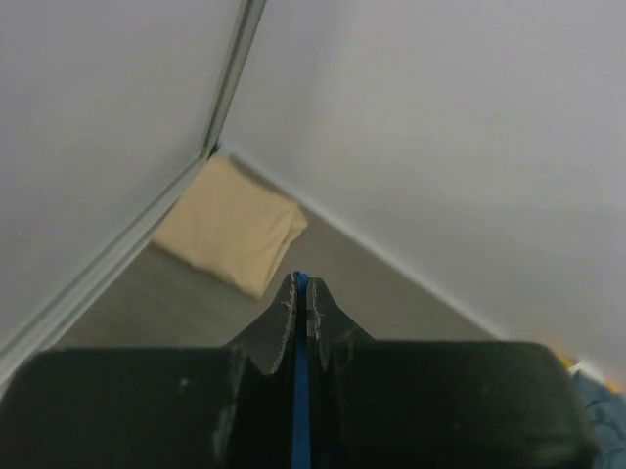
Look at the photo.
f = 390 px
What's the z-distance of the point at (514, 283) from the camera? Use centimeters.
About 77.3 centimeters
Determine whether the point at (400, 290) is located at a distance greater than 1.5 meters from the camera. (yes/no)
No
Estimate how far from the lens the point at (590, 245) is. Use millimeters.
About 648 millimeters
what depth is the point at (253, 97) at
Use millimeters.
About 709 millimeters
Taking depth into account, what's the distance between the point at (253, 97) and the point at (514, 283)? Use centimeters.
About 63.1 centimeters
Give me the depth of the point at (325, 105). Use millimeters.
About 661 millimeters
